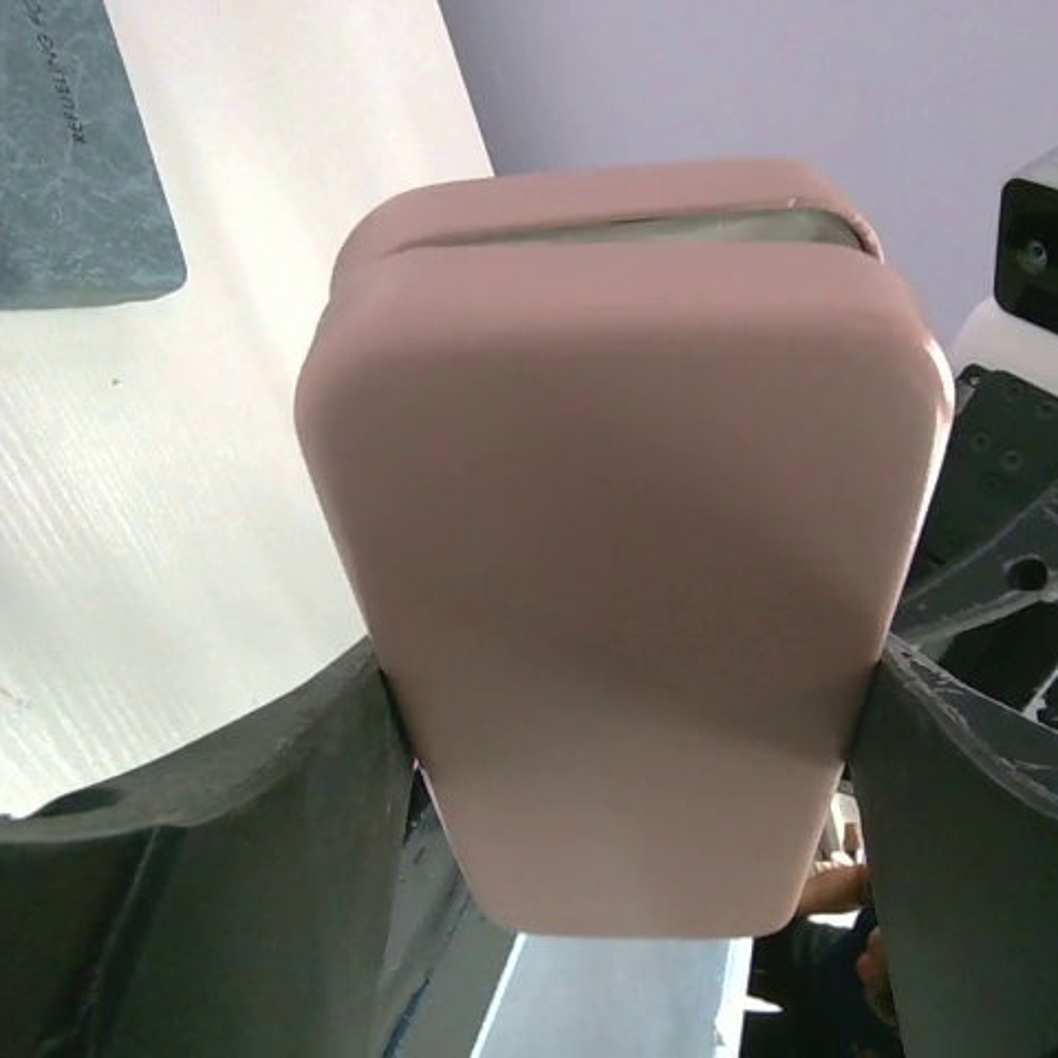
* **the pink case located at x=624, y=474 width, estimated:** 2.7 inches.
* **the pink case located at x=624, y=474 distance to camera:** 3.7 inches.
